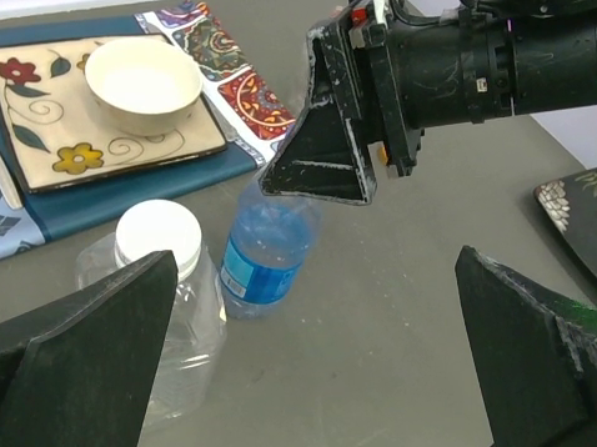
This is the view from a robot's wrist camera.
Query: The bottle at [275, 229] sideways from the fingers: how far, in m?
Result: 0.027 left
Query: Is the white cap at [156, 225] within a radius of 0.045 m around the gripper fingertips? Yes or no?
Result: no
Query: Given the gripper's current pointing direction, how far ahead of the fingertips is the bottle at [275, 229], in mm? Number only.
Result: 124
